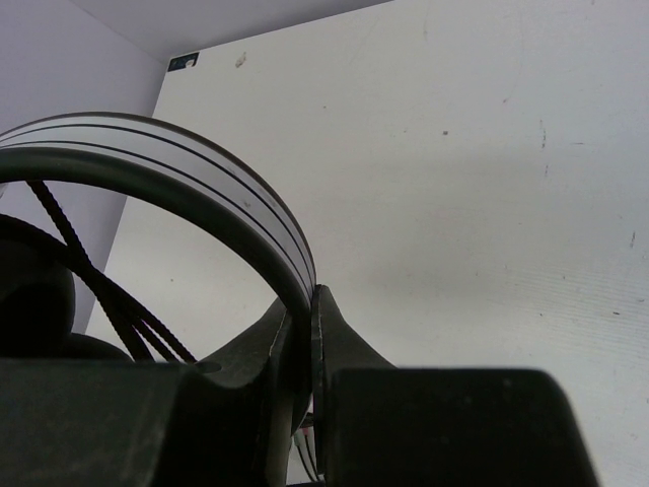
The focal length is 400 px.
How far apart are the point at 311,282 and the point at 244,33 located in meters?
0.80

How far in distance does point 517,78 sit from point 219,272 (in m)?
0.51

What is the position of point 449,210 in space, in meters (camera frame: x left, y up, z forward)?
(-0.146, 0.046, 0.463)

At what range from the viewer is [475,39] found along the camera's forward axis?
1.628 ft

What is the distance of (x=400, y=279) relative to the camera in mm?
477

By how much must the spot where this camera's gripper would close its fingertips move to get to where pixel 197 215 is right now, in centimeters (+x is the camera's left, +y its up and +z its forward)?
(2.3, 2.4, -6.0)

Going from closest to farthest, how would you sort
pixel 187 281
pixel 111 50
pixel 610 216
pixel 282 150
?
1. pixel 610 216
2. pixel 282 150
3. pixel 187 281
4. pixel 111 50

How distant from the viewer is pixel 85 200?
0.85 m

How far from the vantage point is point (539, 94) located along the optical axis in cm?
43.5

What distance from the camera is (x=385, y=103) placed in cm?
55.0

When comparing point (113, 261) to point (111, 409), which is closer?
point (111, 409)

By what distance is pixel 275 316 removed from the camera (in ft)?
0.36

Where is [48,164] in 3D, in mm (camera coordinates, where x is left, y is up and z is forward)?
(58, 18, 83)

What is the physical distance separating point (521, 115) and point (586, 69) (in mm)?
73

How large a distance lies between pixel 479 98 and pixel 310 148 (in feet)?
0.81

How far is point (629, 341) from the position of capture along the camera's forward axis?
34.4cm

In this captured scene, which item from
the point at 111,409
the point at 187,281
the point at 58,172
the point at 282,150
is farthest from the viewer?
the point at 187,281

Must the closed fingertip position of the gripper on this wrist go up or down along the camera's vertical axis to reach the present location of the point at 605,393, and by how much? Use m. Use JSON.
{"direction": "down", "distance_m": 0.109}

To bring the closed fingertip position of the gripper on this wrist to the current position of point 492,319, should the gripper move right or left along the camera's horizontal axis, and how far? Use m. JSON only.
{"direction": "right", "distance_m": 0.180}

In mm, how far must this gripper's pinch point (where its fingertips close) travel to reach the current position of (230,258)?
525

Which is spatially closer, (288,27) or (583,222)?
(583,222)

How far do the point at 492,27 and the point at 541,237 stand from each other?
27.6 centimetres

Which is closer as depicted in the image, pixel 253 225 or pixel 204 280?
pixel 253 225

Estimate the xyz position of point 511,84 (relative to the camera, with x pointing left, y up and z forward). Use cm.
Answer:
(-21.7, 19.1, 45.6)

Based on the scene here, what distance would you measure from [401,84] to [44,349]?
521 mm

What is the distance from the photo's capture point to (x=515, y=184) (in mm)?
428

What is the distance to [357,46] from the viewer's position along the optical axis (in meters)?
0.60
